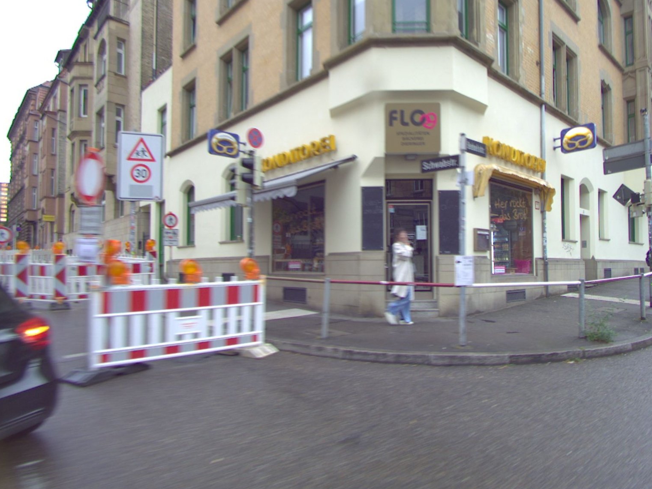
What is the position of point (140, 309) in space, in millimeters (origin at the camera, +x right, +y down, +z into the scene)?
(-2239, 759, 5326)

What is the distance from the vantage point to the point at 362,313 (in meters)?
8.74

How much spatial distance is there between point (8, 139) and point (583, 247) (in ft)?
273

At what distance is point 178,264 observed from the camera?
53.4 ft

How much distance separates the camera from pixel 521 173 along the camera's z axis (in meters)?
9.71

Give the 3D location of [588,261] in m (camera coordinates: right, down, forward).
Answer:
(9.09, 0.57, 14.15)

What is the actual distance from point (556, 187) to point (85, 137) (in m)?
28.0

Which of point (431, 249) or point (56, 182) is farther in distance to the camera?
point (56, 182)

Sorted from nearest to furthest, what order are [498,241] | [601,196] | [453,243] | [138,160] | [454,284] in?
1. [454,284]
2. [453,243]
3. [498,241]
4. [138,160]
5. [601,196]

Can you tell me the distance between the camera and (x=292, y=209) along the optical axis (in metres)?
12.1

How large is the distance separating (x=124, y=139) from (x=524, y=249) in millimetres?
11946

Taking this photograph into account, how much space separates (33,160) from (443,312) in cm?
5141

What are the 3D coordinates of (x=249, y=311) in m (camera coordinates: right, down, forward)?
(-1.67, 1.43, 9.59)

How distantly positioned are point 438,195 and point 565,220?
6.70 m

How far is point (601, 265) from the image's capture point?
13904mm

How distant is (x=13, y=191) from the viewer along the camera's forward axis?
6377 cm

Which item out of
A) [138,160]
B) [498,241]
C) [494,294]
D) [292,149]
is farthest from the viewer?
[138,160]

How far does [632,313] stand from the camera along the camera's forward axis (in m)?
8.09

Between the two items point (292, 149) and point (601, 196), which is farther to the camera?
point (601, 196)

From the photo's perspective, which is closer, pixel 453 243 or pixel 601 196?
pixel 453 243

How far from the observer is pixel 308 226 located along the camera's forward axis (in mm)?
10236

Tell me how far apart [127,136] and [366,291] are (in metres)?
9.08

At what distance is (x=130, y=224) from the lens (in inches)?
823
